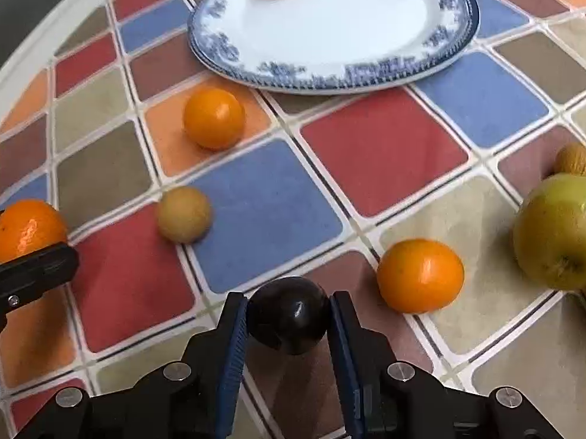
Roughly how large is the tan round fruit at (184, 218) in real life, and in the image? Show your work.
Physical span ≈ 2.6 cm
Edge pixels: (184, 186), (184, 243)
Span in pixels = 243 - 186 = 57 px
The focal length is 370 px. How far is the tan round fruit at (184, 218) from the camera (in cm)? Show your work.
Distance from the camera = focal length × physical span / span in pixels = 370 × 2.6 / 57 = 16.9 cm
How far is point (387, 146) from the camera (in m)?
0.18
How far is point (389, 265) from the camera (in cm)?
13.5
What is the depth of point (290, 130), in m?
0.20
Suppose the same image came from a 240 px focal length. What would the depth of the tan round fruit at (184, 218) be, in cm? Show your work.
Distance from the camera = focal length × physical span / span in pixels = 240 × 2.6 / 57 = 10.9 cm
